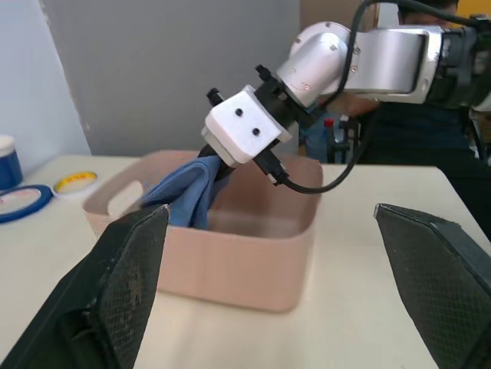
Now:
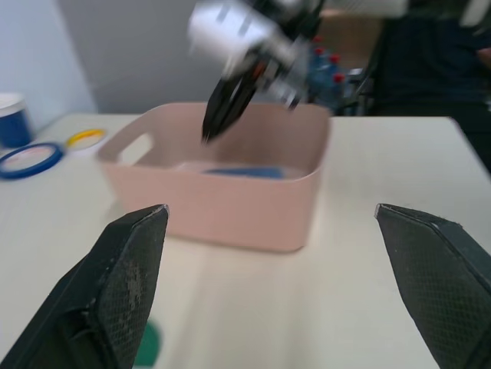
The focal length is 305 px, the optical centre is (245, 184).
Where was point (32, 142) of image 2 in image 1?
[21, 184]
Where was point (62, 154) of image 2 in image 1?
[50, 197]
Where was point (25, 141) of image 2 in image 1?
[14, 182]
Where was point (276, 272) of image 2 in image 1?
[268, 333]
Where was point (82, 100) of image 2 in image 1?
[75, 141]
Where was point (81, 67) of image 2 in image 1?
[77, 110]
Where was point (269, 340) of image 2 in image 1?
out of view
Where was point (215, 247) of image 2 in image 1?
[205, 303]
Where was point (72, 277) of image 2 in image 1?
on the gripper
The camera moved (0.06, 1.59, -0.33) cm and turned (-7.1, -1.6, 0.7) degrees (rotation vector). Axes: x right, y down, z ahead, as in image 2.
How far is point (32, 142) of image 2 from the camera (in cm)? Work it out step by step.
Match in image 1: (21, 184)
Lens distortion: small
With the camera's turn undone = (21, 184) rotated by (7.1, 1.6, -0.7) degrees = (32, 149)
Parallax in y = 149 - 142 = 7 px, too small to triangulate
Depth by eye ≈ 61.9 cm
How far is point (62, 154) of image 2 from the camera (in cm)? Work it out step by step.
Match in image 1: (50, 197)
Lens distortion: small
With the camera's turn undone = (50, 197) rotated by (7.1, 1.6, -0.7) degrees = (61, 162)
Parallax in y = 162 - 154 = 8 px, too small to triangulate
Depth by eye ≈ 56.2 cm
